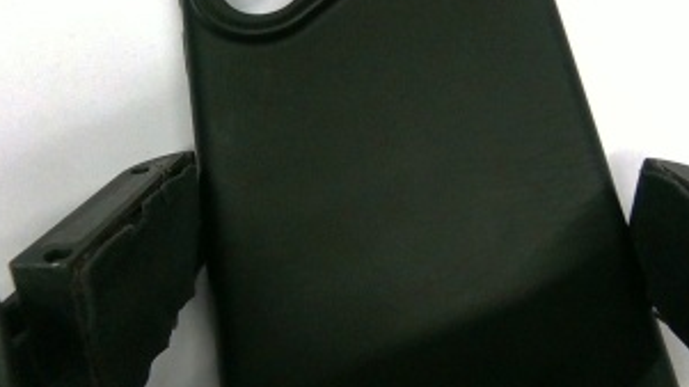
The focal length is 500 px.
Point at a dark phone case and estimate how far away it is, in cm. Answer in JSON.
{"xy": [433, 314], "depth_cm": 8.2}
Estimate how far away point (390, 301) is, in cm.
8.2
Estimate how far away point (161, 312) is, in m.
0.07
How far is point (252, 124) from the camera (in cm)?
9.4
